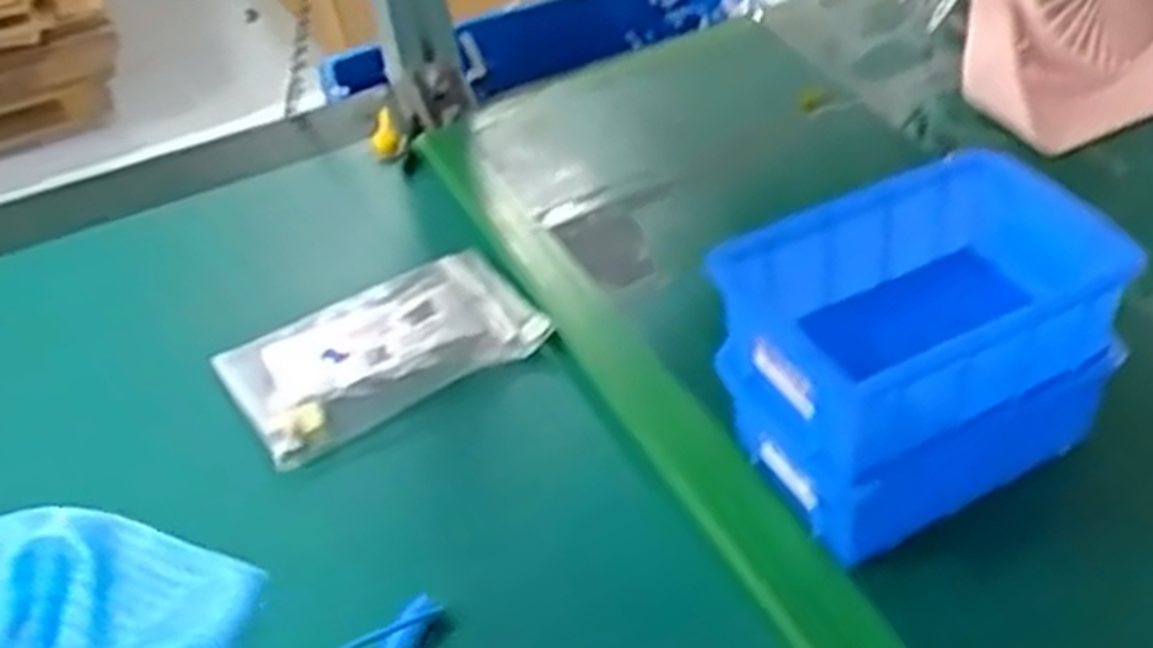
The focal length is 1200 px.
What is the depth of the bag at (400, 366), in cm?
59.9
